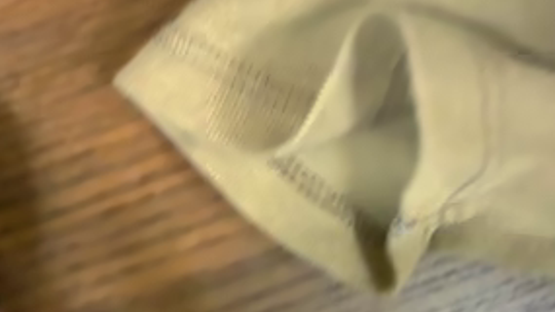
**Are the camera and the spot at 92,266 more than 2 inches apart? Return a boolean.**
True

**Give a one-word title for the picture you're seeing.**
Fabric

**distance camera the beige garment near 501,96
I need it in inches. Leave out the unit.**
3.6

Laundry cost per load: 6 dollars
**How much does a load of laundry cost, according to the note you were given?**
A load of laundry costs 6 dollars.

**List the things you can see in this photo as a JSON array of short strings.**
["pale fabric with stitched hems", "wood-grain surface"]

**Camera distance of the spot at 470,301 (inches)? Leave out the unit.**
5.0

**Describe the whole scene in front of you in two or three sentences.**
A pale beige or yellowish-green piece of fabric, with folded openings and stitched hems, lies on a brown wood-grain surface. The surface looks greyer toward the bottom right. The picture is blurry, so fine details are hard to make out.

